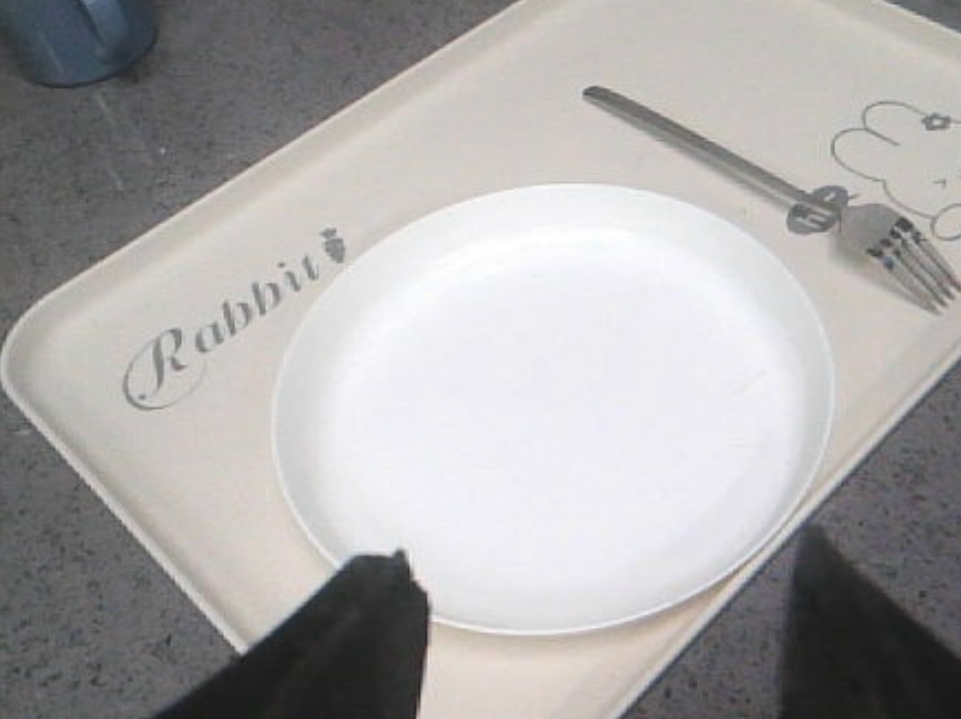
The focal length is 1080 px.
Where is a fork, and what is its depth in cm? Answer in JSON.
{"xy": [871, 224], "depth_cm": 40.8}
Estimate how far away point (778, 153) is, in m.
0.447
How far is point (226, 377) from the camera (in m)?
0.390
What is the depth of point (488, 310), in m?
0.399
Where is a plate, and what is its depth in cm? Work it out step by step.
Location: (561, 394)
Opposite edges: (273, 409), (833, 409)
Span in the image = 833 - 273 = 560 px
Actual span ~ 18.3 cm
Depth = focal length * actual span / span in the image = 1080 * 18.3 / 560 = 35.3 cm
